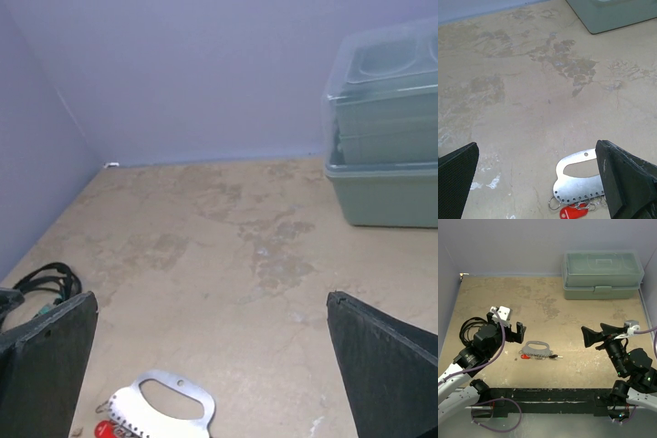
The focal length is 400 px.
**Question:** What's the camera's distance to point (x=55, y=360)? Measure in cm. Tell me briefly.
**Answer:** The camera is separated from point (x=55, y=360) by 10.8 cm.

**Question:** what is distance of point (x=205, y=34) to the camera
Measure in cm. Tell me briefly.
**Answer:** Relative to the camera, point (x=205, y=34) sits at a depth of 69.4 cm.

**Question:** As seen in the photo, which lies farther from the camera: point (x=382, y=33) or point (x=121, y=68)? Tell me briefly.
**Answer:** Between point (x=121, y=68) and point (x=382, y=33), the one that lies farther from the camera is point (x=121, y=68).

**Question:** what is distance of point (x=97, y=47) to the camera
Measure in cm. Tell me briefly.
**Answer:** In camera coordinates, point (x=97, y=47) has a depth of 80.6 cm.

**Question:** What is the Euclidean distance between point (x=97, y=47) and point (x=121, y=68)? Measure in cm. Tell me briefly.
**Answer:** From point (x=97, y=47) to point (x=121, y=68) it is 6.2 cm.

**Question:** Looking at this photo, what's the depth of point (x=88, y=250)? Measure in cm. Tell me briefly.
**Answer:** From the lens, point (x=88, y=250) is about 77.3 cm away.

